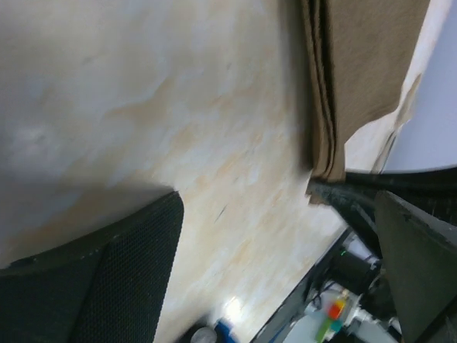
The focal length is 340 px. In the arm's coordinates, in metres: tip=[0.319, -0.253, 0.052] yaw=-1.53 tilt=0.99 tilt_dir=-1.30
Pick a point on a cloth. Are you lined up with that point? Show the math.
Cloth: at (364, 5)
Spot straight below the gripper: (212, 168)
Error right in the image ~ 0.143 m
Error up in the image ~ 0.048 m
Image right, in the arm's axes = (cos(yaw), sin(yaw)) = (cos(-1.53), sin(-1.53)) = (0.041, -0.999)
Image up, in the arm's axes = (-sin(yaw), cos(yaw)) = (0.999, 0.041)
Move = error right * image right + error up * image up = 0.143 * (0.041, -0.999) + 0.048 * (0.999, 0.041) = (0.054, -0.141) m
Goal = tip + move = (0.319, -0.253) + (0.054, -0.141) = (0.373, -0.394) m
Distance to move = sqrt(0.054**2 + (-0.141)**2) = 0.151 m
Lined up (within 0.02 m)? 0.151 >= 0.02, so no
